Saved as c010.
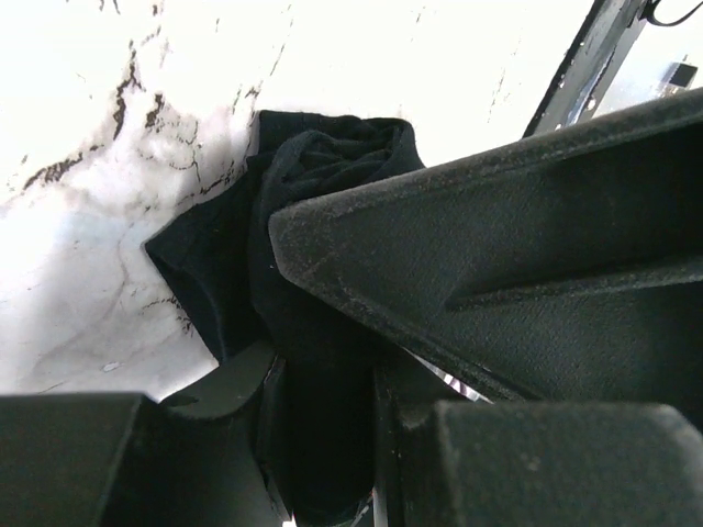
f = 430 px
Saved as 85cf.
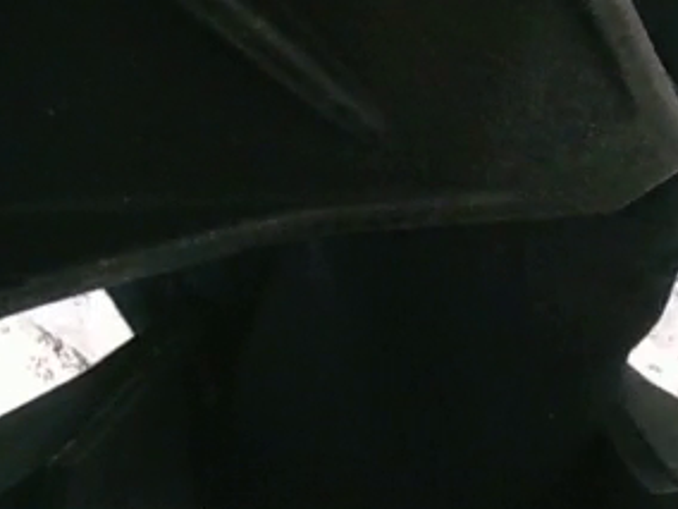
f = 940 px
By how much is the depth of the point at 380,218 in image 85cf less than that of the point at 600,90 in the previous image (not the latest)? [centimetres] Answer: 26.6
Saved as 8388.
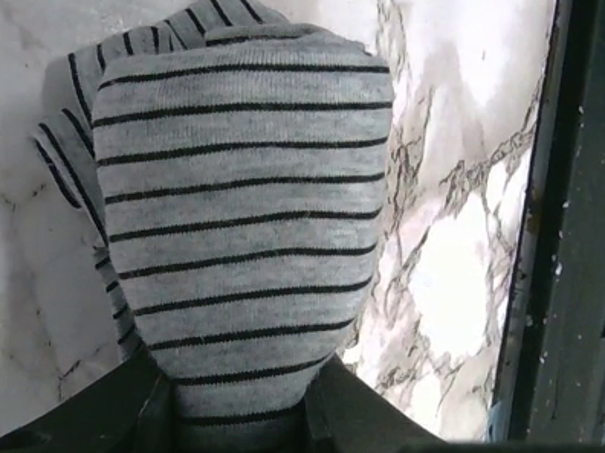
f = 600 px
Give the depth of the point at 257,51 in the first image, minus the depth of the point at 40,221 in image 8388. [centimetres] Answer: -3.3
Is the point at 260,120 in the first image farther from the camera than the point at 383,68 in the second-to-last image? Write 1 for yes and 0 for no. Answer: 1
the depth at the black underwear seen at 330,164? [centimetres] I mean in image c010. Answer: 10.1
